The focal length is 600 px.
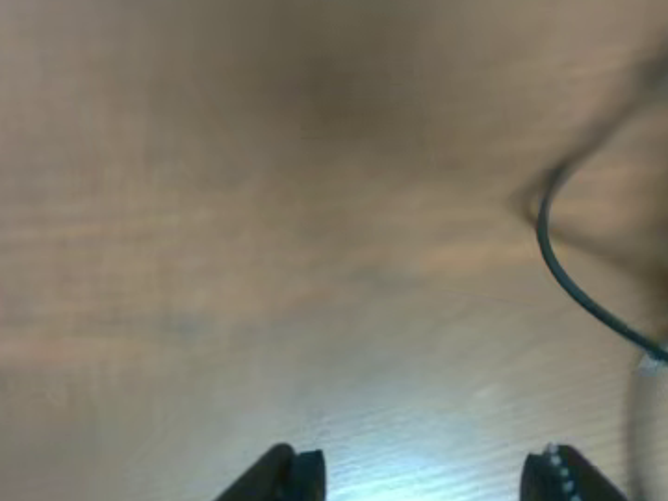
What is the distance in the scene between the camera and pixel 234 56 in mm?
289

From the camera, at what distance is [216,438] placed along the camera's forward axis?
0.886 ft

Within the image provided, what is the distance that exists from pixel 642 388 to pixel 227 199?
0.213m

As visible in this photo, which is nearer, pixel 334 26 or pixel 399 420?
pixel 399 420

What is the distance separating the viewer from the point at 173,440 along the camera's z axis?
271 millimetres

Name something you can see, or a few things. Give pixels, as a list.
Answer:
- black strand (570, 284)

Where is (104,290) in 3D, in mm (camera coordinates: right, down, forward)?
(-98, 18, 279)

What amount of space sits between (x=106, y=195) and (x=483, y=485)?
212 mm

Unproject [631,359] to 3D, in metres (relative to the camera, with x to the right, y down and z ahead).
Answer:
(0.142, 0.052, 0.269)

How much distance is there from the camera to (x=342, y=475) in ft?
0.875

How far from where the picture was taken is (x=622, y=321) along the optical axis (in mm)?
271

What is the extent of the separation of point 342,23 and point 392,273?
0.121 metres

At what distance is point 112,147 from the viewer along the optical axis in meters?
0.286

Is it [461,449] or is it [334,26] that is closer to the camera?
[461,449]

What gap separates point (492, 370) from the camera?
10.63 inches

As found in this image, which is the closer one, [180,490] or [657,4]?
[180,490]

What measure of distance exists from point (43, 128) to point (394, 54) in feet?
0.527

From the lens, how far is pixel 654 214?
276mm
